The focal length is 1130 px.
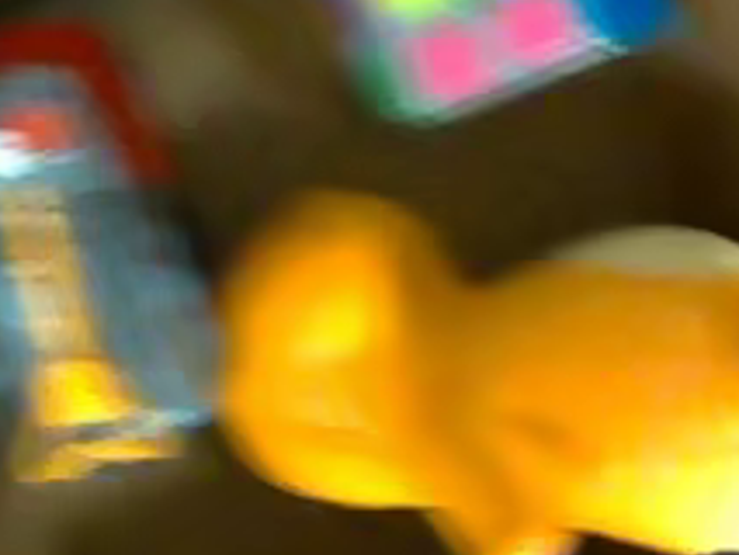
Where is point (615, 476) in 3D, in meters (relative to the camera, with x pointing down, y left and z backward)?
(0.035, -0.042, -0.212)

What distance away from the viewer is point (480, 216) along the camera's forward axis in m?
0.297

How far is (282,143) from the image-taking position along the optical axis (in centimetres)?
28.8

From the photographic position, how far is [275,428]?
0.793 ft

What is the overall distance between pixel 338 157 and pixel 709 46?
0.090 m

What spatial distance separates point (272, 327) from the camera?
238 millimetres

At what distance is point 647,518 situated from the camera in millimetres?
212

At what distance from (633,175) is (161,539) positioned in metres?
0.153

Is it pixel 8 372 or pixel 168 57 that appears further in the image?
pixel 168 57

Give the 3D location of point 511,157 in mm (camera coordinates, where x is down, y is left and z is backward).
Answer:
(-31, -35, -297)

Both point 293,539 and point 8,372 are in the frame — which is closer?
point 8,372

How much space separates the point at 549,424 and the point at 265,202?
10.3 cm

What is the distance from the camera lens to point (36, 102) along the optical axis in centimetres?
21.4

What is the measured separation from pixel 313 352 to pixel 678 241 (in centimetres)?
7.3

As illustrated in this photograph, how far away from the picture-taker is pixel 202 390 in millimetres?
230

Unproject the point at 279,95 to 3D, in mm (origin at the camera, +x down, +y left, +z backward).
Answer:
(-47, 24, -287)

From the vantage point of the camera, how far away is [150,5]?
0.920 ft

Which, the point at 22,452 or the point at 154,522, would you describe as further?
the point at 154,522

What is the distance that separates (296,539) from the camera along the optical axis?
0.298 m

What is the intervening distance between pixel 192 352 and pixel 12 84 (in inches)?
2.57

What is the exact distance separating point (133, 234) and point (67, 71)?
0.121 ft
